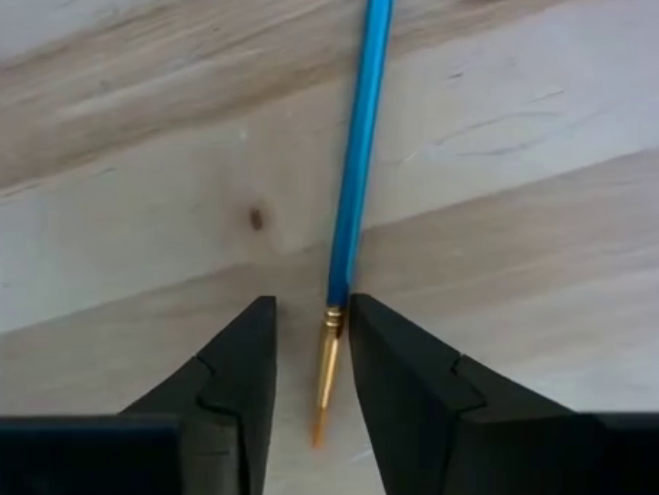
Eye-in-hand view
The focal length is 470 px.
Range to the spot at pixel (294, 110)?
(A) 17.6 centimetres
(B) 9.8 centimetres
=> (B)
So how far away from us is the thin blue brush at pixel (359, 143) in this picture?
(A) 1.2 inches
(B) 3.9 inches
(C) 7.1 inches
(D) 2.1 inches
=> (B)
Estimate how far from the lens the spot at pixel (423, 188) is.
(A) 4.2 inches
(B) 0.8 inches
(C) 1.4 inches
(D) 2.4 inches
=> (A)
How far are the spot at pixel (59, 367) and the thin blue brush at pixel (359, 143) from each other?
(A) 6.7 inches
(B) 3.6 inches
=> (B)
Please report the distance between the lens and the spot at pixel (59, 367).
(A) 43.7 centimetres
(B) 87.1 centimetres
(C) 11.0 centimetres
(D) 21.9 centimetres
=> (C)
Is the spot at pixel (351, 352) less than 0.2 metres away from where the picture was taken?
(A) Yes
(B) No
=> (A)
